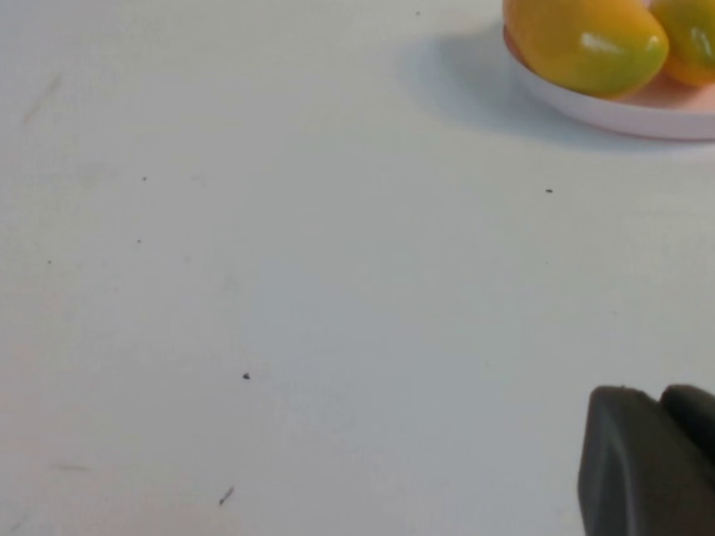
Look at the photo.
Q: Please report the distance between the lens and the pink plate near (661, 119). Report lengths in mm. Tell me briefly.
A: The pink plate near (661, 119) is at a depth of 331 mm.
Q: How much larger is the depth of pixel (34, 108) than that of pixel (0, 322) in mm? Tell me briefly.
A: The additional distance from the camera to pixel (34, 108), beyond pixel (0, 322), is 123 mm.
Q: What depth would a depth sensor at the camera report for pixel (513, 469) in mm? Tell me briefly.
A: The camera sees pixel (513, 469) at a depth of 213 mm.
